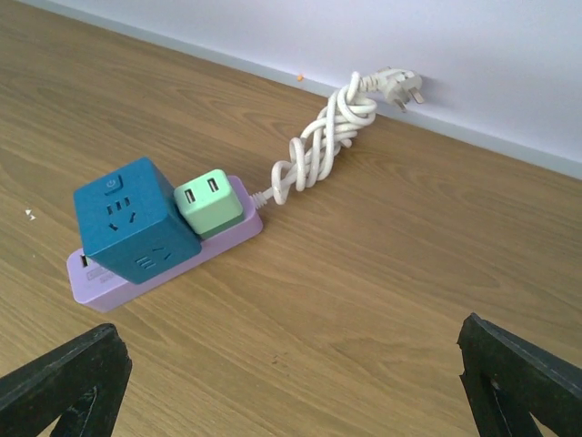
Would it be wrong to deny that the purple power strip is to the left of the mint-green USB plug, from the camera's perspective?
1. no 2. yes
2

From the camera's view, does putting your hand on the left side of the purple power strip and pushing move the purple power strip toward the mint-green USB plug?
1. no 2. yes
2

